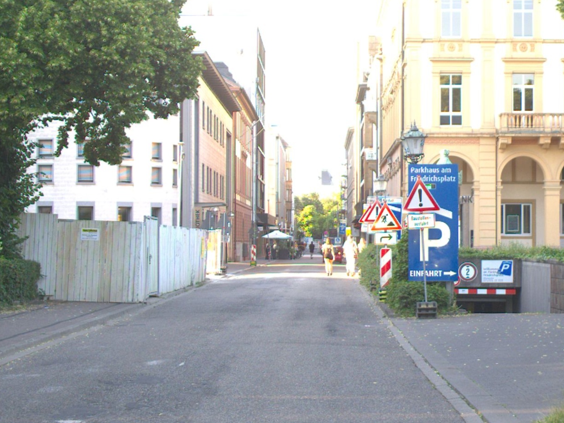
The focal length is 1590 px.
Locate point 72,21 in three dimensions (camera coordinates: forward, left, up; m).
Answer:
(33.82, 4.44, 3.99)

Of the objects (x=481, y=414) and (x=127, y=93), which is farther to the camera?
(x=127, y=93)

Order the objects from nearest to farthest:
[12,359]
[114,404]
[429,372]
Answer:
1. [114,404]
2. [429,372]
3. [12,359]

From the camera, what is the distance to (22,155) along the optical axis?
127ft

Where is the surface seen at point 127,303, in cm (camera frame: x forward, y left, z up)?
(3930, 383, -225)

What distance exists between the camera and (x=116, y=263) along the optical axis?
3953cm

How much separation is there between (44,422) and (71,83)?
20.0m

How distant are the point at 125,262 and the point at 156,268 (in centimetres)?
99

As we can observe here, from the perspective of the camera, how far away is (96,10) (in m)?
34.2

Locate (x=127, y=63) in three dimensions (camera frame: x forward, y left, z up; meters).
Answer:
(33.94, 3.28, 3.14)

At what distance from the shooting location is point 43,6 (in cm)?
3928

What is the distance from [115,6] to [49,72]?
211 cm

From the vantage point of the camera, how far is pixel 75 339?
27264mm

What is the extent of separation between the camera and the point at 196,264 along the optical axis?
52.0 m

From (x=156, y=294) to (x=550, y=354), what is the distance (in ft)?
62.2

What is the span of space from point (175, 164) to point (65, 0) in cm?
4410

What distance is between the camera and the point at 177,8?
3653cm

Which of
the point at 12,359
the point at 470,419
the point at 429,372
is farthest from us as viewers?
the point at 12,359

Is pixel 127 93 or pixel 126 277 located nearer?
pixel 127 93

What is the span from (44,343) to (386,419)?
1089 centimetres

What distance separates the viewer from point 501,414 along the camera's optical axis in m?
14.8

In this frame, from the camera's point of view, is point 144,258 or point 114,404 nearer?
point 114,404

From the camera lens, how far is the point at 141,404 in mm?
16169
